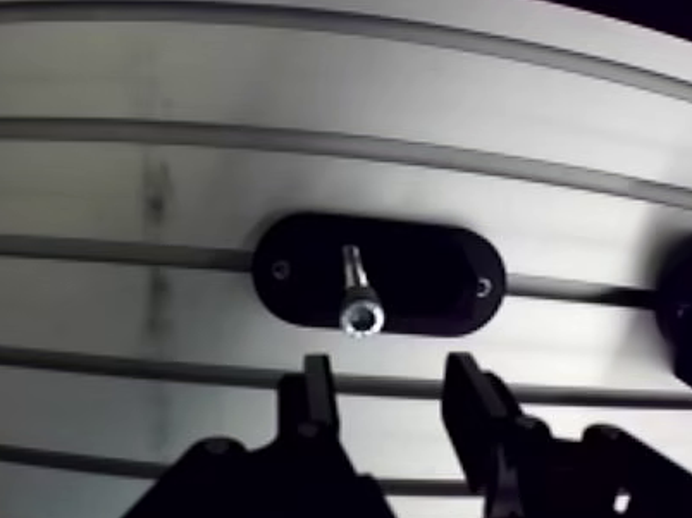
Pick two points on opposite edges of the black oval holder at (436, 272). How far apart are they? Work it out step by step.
Physical size ≈ 10.4 cm
Edges: (252, 265), (504, 284)
Size in the image = √((504 - 252)² + (284 - 265)²) = 253 px
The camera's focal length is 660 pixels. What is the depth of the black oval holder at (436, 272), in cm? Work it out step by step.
Depth = focal length · physical size / size in the image = 660 · 10.4 / 253 = 27.1 cm
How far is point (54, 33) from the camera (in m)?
0.241
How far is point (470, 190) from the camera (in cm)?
26.1
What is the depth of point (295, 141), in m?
0.261
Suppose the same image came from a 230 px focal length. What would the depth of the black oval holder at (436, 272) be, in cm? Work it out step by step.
Depth = focal length · physical size / size in the image = 230 · 10.4 / 253 = 9.5 cm
